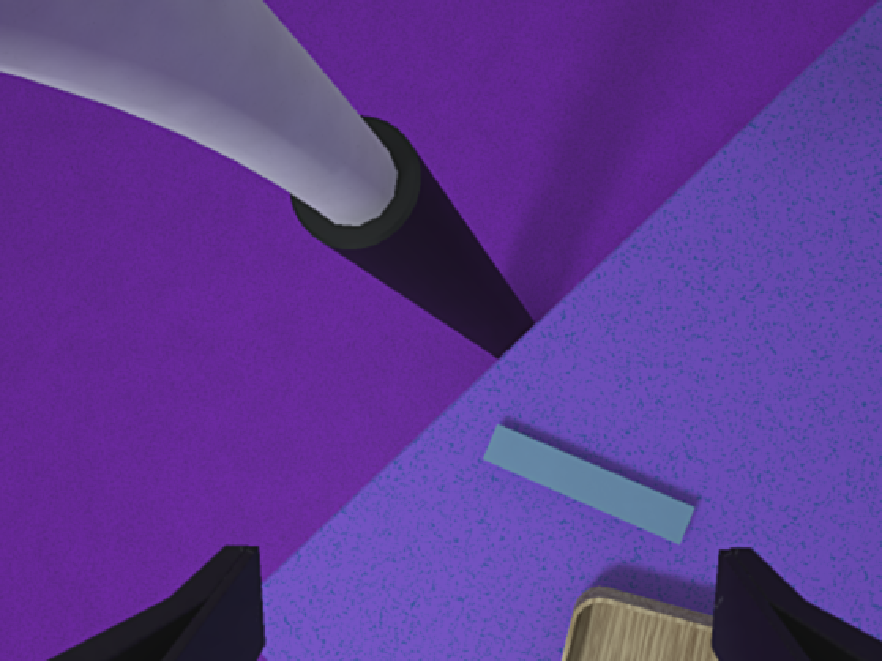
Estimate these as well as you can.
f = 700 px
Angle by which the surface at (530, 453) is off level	0 deg
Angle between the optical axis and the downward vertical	16 deg
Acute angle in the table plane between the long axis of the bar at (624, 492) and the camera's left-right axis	23 deg
